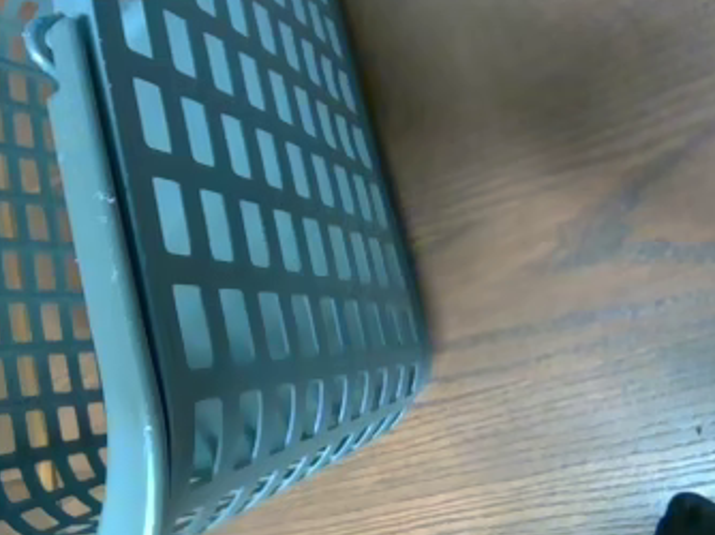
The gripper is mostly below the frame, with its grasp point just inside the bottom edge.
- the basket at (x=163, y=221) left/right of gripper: left
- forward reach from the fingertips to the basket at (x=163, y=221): 4.3 inches
